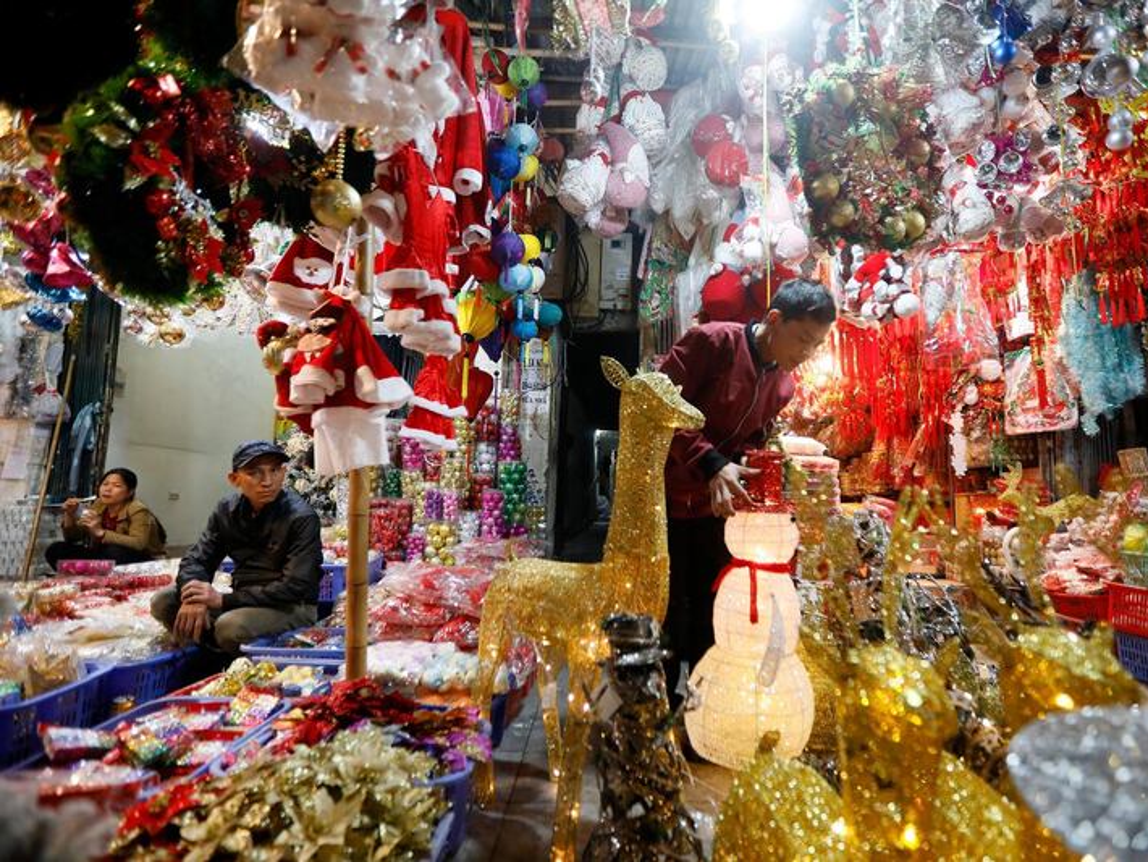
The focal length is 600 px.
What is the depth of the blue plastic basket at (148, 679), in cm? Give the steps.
Opposite edges: (100, 695), (198, 657)
True size ≈ 38.9 cm
Size in pixels = sqrt((198 - 100)^2 + (695 - 657)^2) = 105 px
Distance from the camera = focal length * true size / size in pixels = 600 * 38.9 / 105 = 222.3 cm
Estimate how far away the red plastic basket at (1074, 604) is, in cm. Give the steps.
Opposite edges: (1052, 606), (1107, 605)
True size ≈ 30.7 cm
Size in pixels = sqrt((1107 - 1052)^2 + (606 - 605)^2) = 55 px
Distance from the camera = focal length * true size / size in pixels = 600 * 30.7 / 55 = 334.9 cm
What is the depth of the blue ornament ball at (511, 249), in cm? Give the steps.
Opposite edges: (490, 249), (538, 249)
True size ≈ 25.6 cm
Size in pixels = 538 - 490 = 48 px
Distance from the camera = focal length * true size / size in pixels = 600 * 25.6 / 48 = 320.0 cm
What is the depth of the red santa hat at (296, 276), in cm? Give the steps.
Opposite edges: (323, 242), (276, 311)
True size ≈ 25.7 cm
Size in pixels = sqrt((323 - 276)^2 + (311 - 242)^2) = 83 px
Distance from the camera = focal length * true size / size in pixels = 600 * 25.7 / 83 = 185.8 cm
